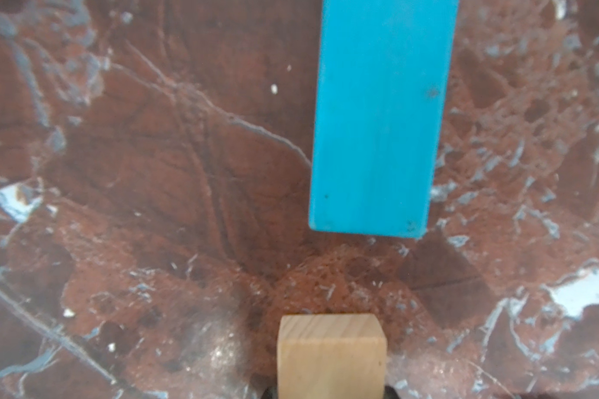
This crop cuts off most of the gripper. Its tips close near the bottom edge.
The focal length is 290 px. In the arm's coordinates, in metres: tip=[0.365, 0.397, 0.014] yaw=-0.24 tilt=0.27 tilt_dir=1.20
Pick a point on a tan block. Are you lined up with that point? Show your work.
Tan block: pixel (332, 366)
Where the gripper would land: (330, 396)
Error right in the image ~ 0.000 m
Error up in the image ~ 0.020 m
Image right, in the arm's axes = (cos(yaw), sin(yaw)) = (cos(-0.24), sin(-0.24)) = (0.971, -0.238)
Image up, in the arm's axes = (-sin(yaw), cos(yaw)) = (0.238, 0.971)
Move = error right * image right + error up * image up = 0.000 * (0.971, -0.238) + 0.020 * (0.238, 0.971) = (0.005, 0.019) m
Goal = tip + move = (0.365, 0.397) + (0.005, 0.019) = (0.370, 0.416) m
Length of the move = sqrt(0.005**2 + 0.019**2) = 0.01965 m
Lined up (within 0.02 m)? 0.01965 < 0.02, so yes
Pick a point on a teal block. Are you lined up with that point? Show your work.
Teal block: pixel (381, 105)
Where the gripper would land: (330, 396)
Error right in the image ~ 0.011 m
Error up in the image ~ 0.082 m
Image right, in the arm's axes = (cos(yaw), sin(yaw)) = (cos(-0.24), sin(-0.24)) = (0.971, -0.238)
Image up, in the arm's axes = (-sin(yaw), cos(yaw)) = (0.238, 0.971)
Move = error right * image right + error up * image up = 0.011 * (0.971, -0.238) + 0.082 * (0.238, 0.971) = (0.030, 0.077) m
Goal = tip + move = (0.365, 0.397) + (0.030, 0.077) = (0.395, 0.474) m
Length of the move = sqrt(0.030**2 + 0.077**2) = 0.083 m
Lined up (within 0.02 m)? 0.083 >= 0.02, so no
